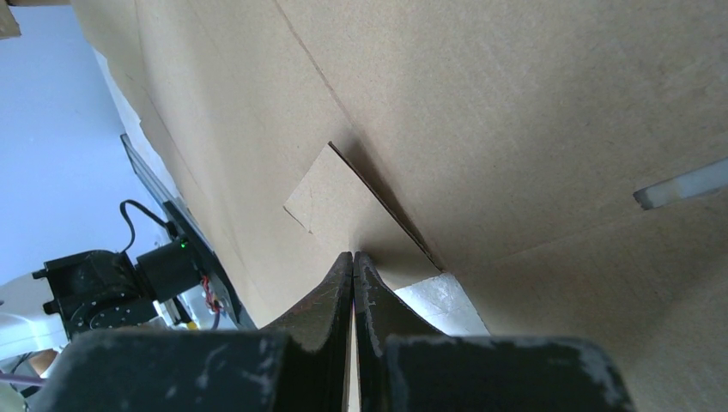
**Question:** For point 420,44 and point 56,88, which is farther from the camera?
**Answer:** Point 56,88.

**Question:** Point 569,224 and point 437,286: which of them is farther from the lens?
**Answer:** Point 437,286.

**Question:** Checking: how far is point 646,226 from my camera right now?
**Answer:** 70 millimetres.

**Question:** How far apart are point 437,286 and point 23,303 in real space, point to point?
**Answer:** 412 millimetres.

